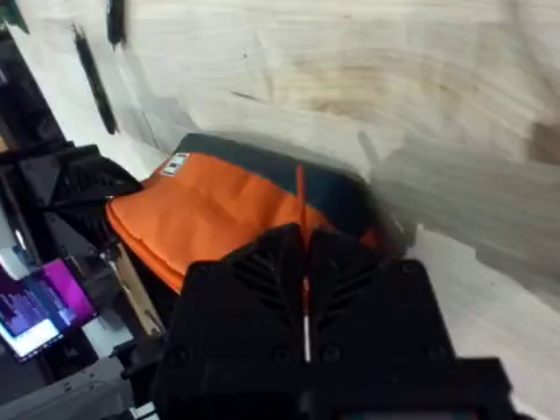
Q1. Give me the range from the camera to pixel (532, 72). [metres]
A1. 0.130 metres.

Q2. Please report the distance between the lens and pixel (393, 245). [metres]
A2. 0.230 metres.

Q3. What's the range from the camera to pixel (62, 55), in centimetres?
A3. 60.5 centimetres.

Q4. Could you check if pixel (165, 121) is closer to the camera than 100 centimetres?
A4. Yep.

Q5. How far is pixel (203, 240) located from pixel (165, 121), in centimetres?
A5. 22.0 centimetres.

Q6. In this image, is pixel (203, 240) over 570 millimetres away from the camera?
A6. Nope.

